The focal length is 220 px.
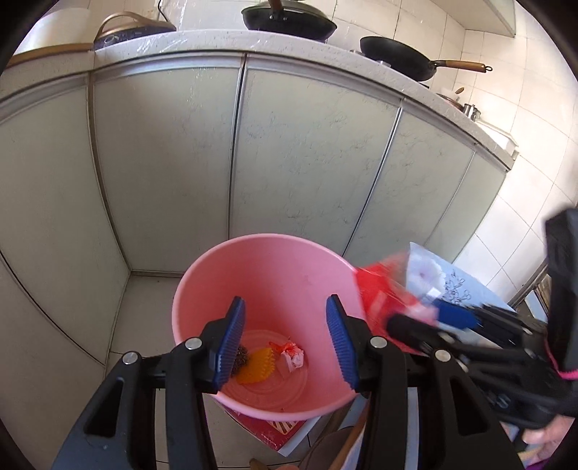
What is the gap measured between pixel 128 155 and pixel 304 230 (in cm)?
54.4

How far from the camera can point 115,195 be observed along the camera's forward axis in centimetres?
47.1

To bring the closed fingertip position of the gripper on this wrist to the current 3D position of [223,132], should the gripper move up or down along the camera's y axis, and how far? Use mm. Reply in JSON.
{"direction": "up", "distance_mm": 286}

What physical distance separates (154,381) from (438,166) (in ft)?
2.656

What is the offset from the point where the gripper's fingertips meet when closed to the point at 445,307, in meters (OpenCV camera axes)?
(0.130, 0.017, 0.013)

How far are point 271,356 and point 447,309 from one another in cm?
30.0

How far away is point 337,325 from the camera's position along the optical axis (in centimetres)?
9.5

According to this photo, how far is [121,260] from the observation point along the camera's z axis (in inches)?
23.67

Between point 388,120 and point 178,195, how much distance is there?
581mm

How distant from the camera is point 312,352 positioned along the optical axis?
14.02 inches

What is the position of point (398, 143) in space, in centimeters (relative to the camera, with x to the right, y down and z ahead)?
(30.3, -27.8, 51.3)

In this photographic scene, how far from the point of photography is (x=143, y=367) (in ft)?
0.206

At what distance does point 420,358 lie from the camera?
70mm

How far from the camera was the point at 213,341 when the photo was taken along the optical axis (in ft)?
0.264

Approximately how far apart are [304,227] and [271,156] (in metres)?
0.249

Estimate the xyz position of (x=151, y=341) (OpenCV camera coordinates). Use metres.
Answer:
(-0.423, 0.299, 0.547)

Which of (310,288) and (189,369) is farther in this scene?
(310,288)

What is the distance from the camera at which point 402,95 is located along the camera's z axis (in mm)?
415

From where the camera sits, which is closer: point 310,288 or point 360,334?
point 360,334

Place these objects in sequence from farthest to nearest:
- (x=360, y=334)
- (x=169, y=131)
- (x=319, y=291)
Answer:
(x=169, y=131) > (x=319, y=291) > (x=360, y=334)

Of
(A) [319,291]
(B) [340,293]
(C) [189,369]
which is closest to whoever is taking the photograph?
(C) [189,369]

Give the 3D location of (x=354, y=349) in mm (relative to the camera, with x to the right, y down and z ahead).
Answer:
(25, 40, 75)

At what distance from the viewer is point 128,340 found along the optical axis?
1.708 ft

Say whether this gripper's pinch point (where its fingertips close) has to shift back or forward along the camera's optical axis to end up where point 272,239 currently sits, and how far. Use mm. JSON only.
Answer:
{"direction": "forward", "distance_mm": 164}

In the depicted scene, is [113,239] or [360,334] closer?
[360,334]

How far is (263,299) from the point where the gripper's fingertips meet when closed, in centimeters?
23.2

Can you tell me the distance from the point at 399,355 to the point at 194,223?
613 mm
